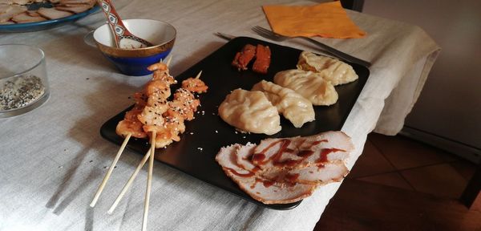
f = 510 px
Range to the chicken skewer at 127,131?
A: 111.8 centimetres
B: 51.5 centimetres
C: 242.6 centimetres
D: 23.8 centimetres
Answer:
B: 51.5 centimetres
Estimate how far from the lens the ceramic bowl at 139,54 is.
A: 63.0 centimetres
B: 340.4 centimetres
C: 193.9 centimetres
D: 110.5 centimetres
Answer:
A: 63.0 centimetres
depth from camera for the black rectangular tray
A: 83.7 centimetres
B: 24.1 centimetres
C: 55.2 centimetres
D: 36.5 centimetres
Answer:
C: 55.2 centimetres
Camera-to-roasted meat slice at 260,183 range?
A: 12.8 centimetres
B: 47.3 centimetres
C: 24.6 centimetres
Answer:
B: 47.3 centimetres
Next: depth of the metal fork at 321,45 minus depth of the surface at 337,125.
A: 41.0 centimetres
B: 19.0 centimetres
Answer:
B: 19.0 centimetres
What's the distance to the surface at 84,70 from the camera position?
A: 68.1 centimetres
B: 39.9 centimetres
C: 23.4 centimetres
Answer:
A: 68.1 centimetres
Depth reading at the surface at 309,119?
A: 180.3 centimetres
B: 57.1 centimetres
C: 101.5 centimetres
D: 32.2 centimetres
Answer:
B: 57.1 centimetres
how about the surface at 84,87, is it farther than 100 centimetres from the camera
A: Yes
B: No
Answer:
B: No
